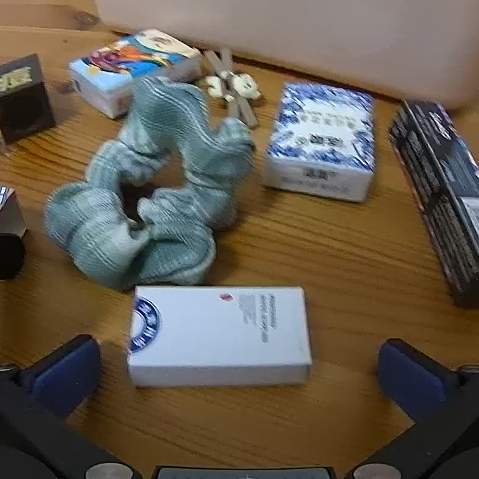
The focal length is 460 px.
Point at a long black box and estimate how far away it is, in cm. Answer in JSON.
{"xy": [456, 200], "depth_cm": 17.5}
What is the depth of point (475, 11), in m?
0.19
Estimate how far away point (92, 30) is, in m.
0.32
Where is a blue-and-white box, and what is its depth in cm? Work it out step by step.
Location: (322, 139)
Endpoints: (272, 132), (374, 150)
Apparent size = sqrt((374 - 272)**2 + (150 - 132)**2) = 104 px
Actual size ~ 4.7 cm
Distance from the camera = focal length * actual size / apparent size = 460 * 4.7 / 104 = 20.8 cm
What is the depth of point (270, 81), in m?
0.27
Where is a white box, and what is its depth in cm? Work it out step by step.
Location: (219, 337)
Endpoints: (129, 336), (309, 336)
Apparent size = 309 - 129 = 180 px
Actual size ~ 5.9 cm
Distance from the camera = focal length * actual size / apparent size = 460 * 5.9 / 180 = 15.1 cm
